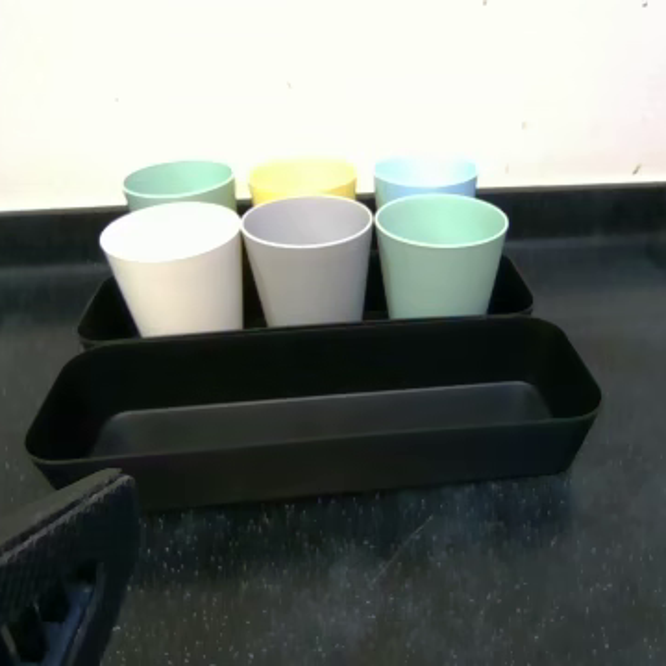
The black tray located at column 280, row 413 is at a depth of 32.8 cm.
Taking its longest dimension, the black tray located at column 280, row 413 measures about 25.8 cm.
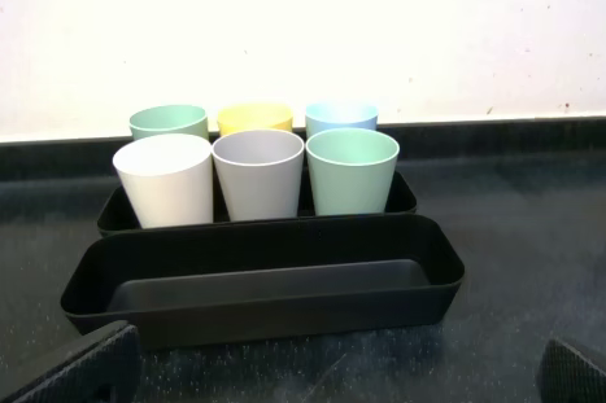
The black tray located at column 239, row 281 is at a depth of 32.8 cm.
